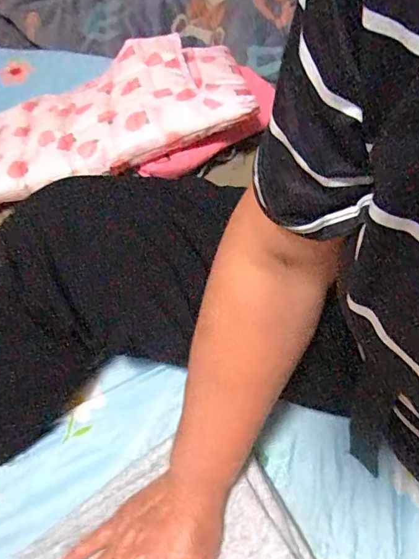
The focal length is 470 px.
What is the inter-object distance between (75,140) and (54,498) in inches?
14.51

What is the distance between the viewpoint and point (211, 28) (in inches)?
55.51

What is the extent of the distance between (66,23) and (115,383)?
139.6cm

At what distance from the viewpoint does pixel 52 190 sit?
44.5 centimetres

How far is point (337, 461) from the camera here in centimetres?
44.2

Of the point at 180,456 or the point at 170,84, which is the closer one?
the point at 180,456

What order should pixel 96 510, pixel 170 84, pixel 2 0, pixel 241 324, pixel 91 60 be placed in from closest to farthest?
pixel 241 324 → pixel 96 510 → pixel 170 84 → pixel 91 60 → pixel 2 0

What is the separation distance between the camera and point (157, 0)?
149.0cm

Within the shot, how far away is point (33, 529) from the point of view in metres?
0.428

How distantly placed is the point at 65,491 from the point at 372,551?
280 mm

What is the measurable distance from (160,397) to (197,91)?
0.334 metres

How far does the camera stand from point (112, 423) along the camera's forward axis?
1.557 feet

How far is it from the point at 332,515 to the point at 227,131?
1.298 ft

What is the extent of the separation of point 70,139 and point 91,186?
4.31 inches

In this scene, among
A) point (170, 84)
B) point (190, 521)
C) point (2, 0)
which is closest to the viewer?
point (190, 521)

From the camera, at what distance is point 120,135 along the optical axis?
19.96 inches

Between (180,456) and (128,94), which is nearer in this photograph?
(180,456)

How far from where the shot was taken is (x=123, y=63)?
589mm

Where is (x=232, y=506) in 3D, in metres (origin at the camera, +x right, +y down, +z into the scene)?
(0.020, 0.196, 0.407)

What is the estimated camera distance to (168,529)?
14.93 inches

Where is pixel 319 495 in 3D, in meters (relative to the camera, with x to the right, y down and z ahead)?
(0.101, 0.198, 0.432)

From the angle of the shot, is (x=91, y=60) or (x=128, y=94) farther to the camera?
(x=91, y=60)

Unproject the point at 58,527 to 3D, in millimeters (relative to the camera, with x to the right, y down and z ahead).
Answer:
(-132, 217, 413)
